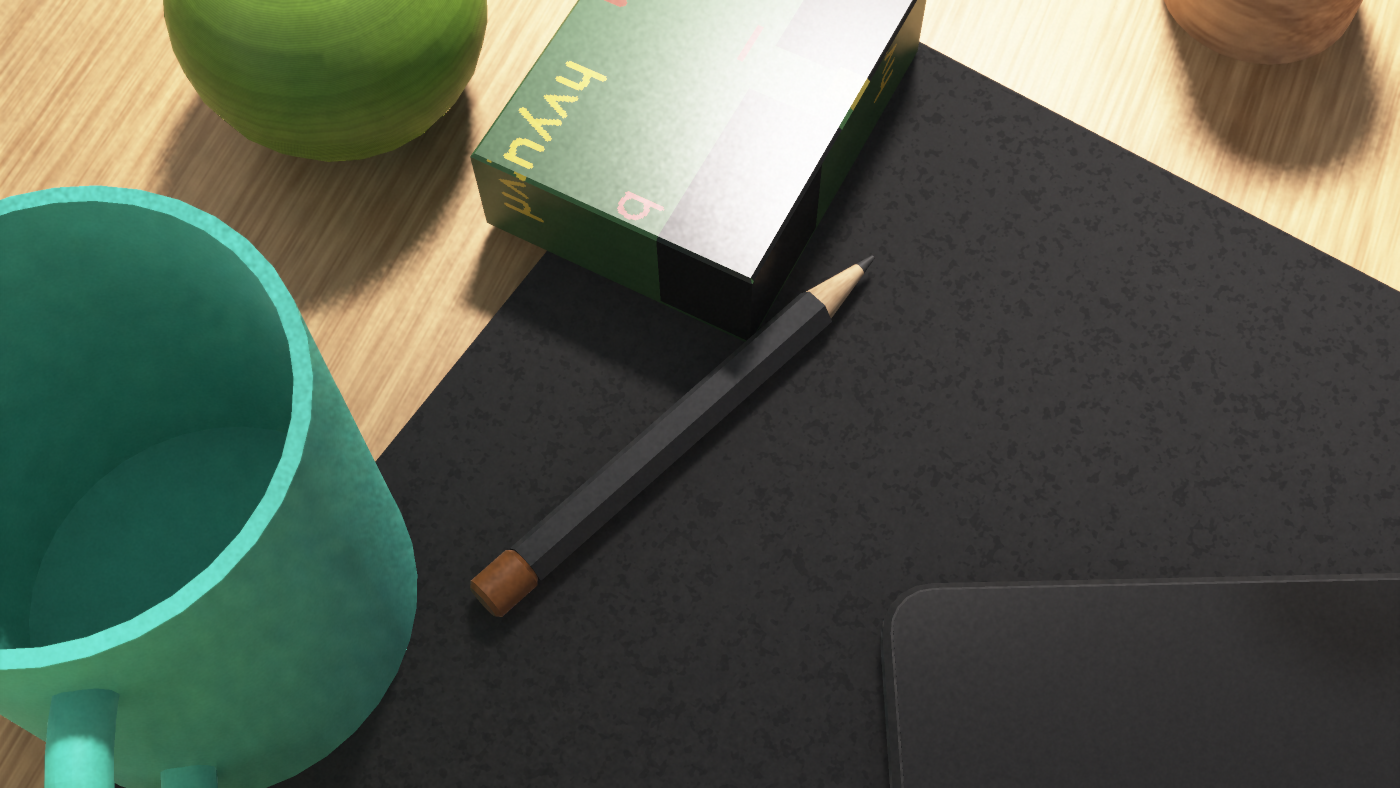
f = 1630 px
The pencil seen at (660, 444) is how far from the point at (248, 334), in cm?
8.8

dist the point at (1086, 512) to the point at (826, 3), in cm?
12.6

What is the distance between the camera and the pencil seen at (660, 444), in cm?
34.3

